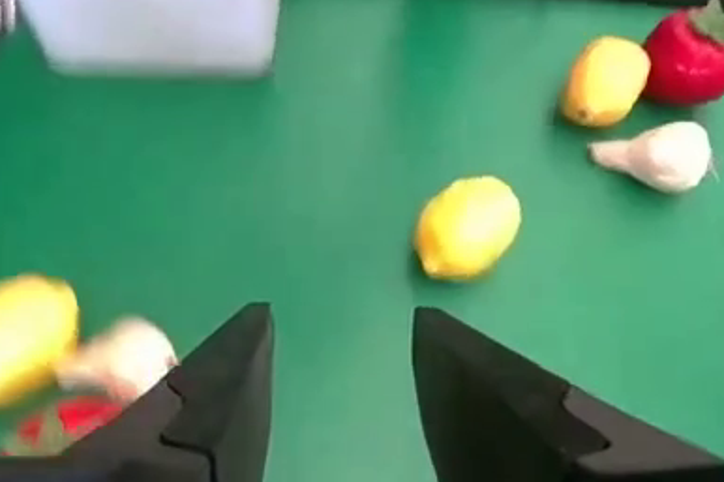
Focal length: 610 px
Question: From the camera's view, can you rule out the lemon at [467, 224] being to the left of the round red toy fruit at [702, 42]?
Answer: No

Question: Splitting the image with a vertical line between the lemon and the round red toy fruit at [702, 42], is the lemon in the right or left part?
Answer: Left

